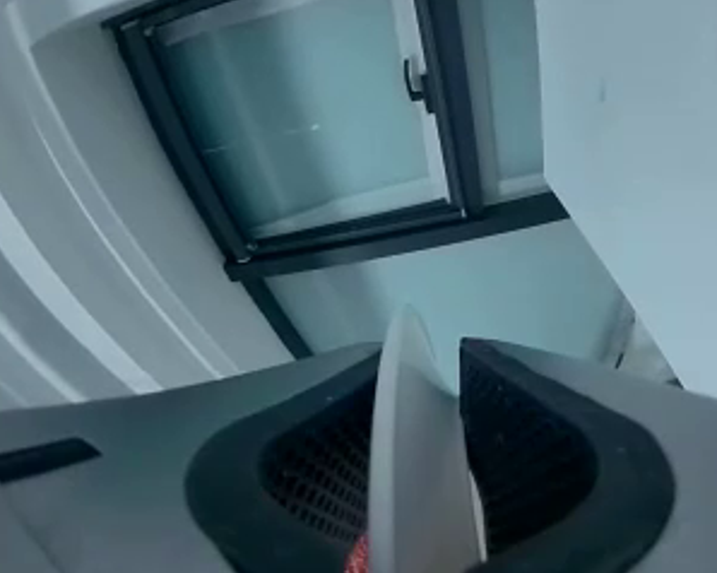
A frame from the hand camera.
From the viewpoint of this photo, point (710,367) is 28 cm away.
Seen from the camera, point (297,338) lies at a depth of 173 cm.
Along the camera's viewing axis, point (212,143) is 104 cm out.
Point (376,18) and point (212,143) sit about 61 cm from each other.
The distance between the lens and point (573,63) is 38 cm.
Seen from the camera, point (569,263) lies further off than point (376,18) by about 63 cm.
